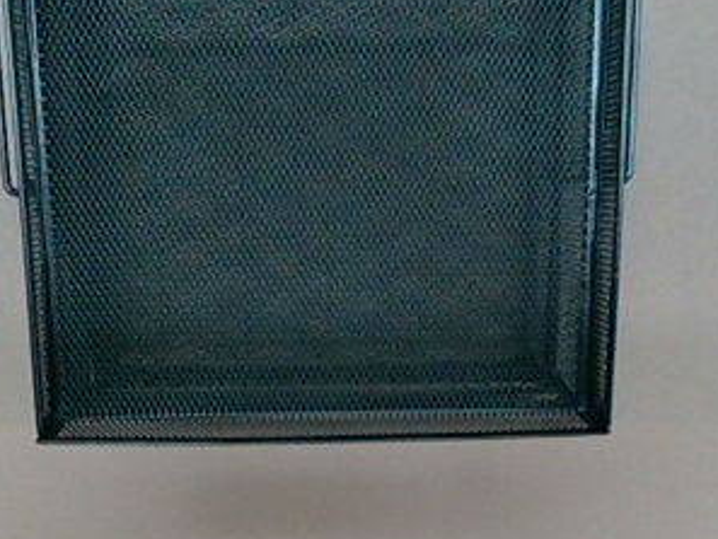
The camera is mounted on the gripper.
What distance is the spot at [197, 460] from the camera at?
54.8 cm.
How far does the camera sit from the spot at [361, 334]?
54.5 cm.
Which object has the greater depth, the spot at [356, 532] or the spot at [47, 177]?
The spot at [356, 532].
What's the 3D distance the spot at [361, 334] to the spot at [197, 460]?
12.4 cm.
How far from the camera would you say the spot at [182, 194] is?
53.1 cm.
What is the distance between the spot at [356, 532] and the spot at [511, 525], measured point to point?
9.4 cm.
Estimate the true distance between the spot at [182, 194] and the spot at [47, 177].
12.8 cm.
